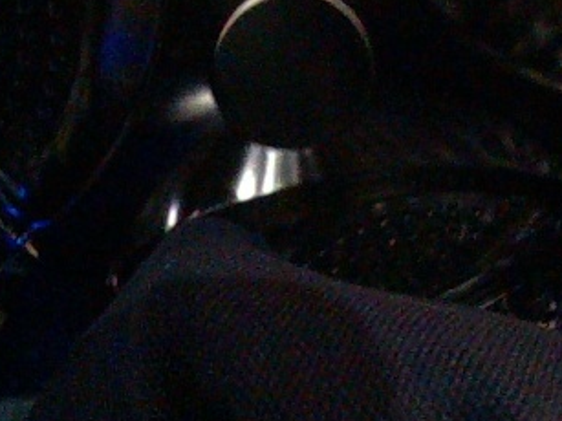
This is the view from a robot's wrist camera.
* **the round smooth hub at (290,64) distance from lens:** 0.502 meters.
* **closest to lens, the point at (167,22) or the point at (507,354):** The point at (507,354).
* **the point at (491,158) range from camera:** 0.547 meters.
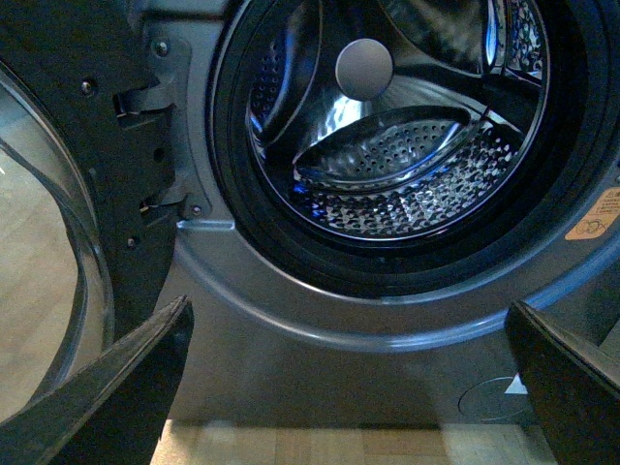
* **the machine at (292,321) distance from lens:** 0.461 meters.
* **closest to lens, the point at (33,114) or the wooden floor at (329,445):** The point at (33,114).
* **the point at (169,338) range from camera:** 0.083 meters.
